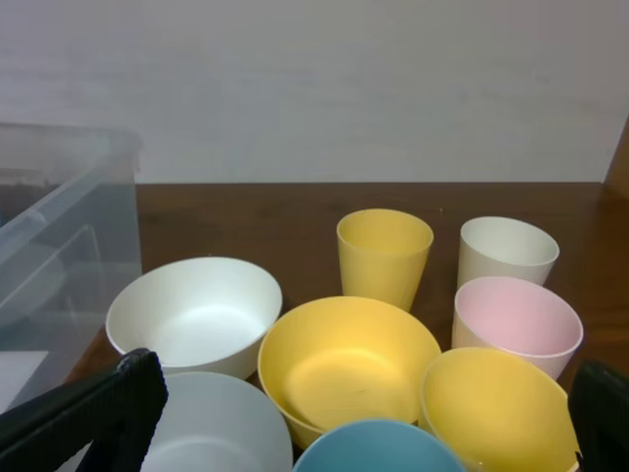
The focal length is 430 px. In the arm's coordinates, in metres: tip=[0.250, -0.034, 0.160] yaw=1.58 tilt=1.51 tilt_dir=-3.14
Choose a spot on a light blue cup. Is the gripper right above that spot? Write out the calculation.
Light blue cup: pixel (374, 445)
Where the gripper would land: below the image
Error right in the image ≈ 0.009 m
Error up in the image ≈ 0.058 m
Image right, in the arm's axes = (cos(yaw), sin(yaw)) = (cos(1.58), sin(1.58)) = (-0.009, 1.000)
Image up, in the arm's axes = (-sin(yaw), cos(yaw)) = (-1.000, -0.009)
Move = error right × image right + error up × image up = 0.009 × (-0.009, 1.000) + 0.058 × (-1.000, -0.009) = (-0.058, 0.008) m
Goal = tip + move = (0.250, -0.034) + (-0.058, 0.008) = (0.192, -0.026) m
Distance to move = √((-0.058)² + 0.008²) = 0.059 m
Lined up (within 0.02 m)? 0.059 ≥ 0.02, so no
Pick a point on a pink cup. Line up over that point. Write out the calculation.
Pink cup: pixel (514, 316)
Where the gripper would land: below the image
Error right in the image ≈ 0.114 m
Error up in the image ≈ 0.176 m
Image right, in the arm's axes = (cos(yaw), sin(yaw)) = (cos(1.58), sin(1.58)) = (-0.009, 1.000)
Image up, in the arm's axes = (-sin(yaw), cos(yaw)) = (-1.000, -0.009)
Move = error right × image right + error up × image up = 0.114 × (-0.009, 1.000) + 0.176 × (-1.000, -0.009) = (-0.177, 0.112) m
Goal = tip + move = (0.250, -0.034) + (-0.177, 0.112) = (0.073, 0.078) m
Distance to move = √((-0.177)² + 0.112²) = 0.209 m
Already lined up (within 0.02 m)? 0.209 ≥ 0.02, so no
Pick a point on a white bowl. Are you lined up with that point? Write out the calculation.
White bowl: pixel (197, 312)
Where the gripper would land: below the image
Error right in the image ≈ -0.134 m
Error up in the image ≈ 0.215 m
Image right, in the arm's axes = (cos(yaw), sin(yaw)) = (cos(1.58), sin(1.58)) = (-0.009, 1.000)
Image up, in the arm's axes = (-sin(yaw), cos(yaw)) = (-1.000, -0.009)
Move = error right × image right + error up × image up = -0.134 × (-0.009, 1.000) + 0.215 × (-1.000, -0.009) = (-0.214, -0.136) m
Goal = tip + move = (0.250, -0.034) + (-0.214, -0.136) = (0.036, -0.170) m
Distance to move = √((-0.214)² + (-0.136)²) = 0.254 m
Lined up (within 0.02 m)? 0.254 ≥ 0.02, so no
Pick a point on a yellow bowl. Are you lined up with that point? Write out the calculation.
Yellow bowl: pixel (347, 349)
Where the gripper would land: below the image
Error right in the image ≈ -0.006 m
Error up in the image ≈ 0.184 m
Image right, in the arm's axes = (cos(yaw), sin(yaw)) = (cos(1.58), sin(1.58)) = (-0.009, 1.000)
Image up, in the arm's axes = (-sin(yaw), cos(yaw)) = (-1.000, -0.009)
Move = error right × image right + error up × image up = -0.006 × (-0.009, 1.000) + 0.184 × (-1.000, -0.009) = (-0.184, -0.008) m
Goal = tip + move = (0.250, -0.034) + (-0.184, -0.008) = (0.066, -0.042) m
Distance to move = √((-0.184)² + (-0.008)²) = 0.184 m
Lined up (within 0.02 m)? 0.184 ≥ 0.02, so no
